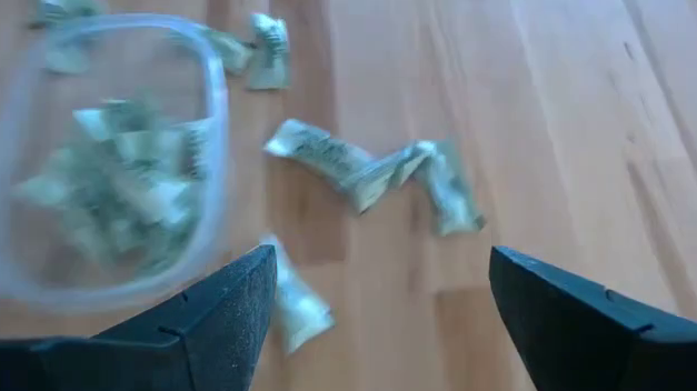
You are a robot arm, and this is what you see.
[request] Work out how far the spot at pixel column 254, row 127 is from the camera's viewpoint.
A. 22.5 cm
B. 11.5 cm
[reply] A. 22.5 cm
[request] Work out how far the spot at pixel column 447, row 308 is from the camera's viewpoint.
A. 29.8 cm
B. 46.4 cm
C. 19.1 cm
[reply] C. 19.1 cm
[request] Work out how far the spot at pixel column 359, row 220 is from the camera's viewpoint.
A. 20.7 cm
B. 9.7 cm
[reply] A. 20.7 cm
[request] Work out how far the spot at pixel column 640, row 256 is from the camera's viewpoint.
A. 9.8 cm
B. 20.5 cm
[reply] B. 20.5 cm
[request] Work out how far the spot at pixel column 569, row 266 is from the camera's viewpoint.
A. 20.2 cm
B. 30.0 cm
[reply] A. 20.2 cm
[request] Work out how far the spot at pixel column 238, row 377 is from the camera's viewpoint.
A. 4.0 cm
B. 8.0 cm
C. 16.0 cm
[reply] B. 8.0 cm
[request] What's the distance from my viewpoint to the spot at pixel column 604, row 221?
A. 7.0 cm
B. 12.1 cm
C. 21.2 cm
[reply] C. 21.2 cm
